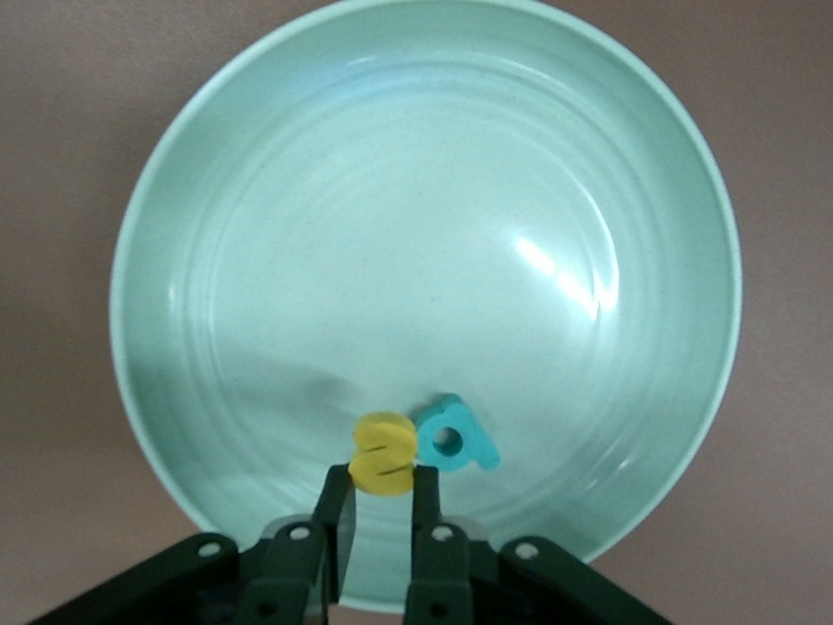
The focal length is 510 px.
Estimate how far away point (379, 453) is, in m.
0.146
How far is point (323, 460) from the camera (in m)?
0.180
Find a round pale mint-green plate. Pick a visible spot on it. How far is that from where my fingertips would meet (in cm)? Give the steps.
Where the fingertips would meet: pixel (386, 498), depth ≈ 16.4 cm
Round pale mint-green plate: pixel (418, 201), depth ≈ 16.6 cm
Ahead = object depth - fingertip depth = 16.6 - 16.4 = 0.2 cm
Right of the fingertips ≈ 1.0 cm
Down from the fingertips ≈ -9.7 cm
Distance = √(ahead² + right² + down²) = √(0.2² + 1.0² + (-9.7)²) = 9.8 cm
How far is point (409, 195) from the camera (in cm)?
16.5
